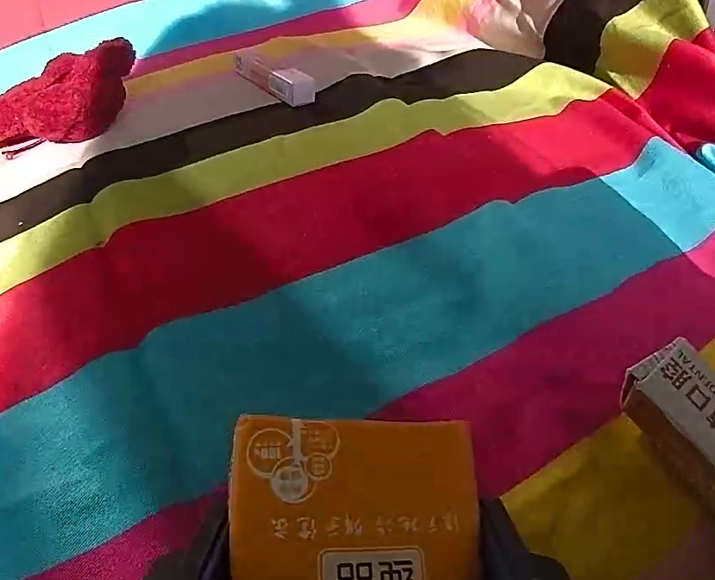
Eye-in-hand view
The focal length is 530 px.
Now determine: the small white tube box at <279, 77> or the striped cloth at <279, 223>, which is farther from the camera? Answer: the small white tube box
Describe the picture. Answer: A gripper holds an orange package above a colorful striped cloth, with a small pale box, a fuzzy red item and part of another box lying around it.
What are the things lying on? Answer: They are lying on a cloth with wide, brightly colored stripes.
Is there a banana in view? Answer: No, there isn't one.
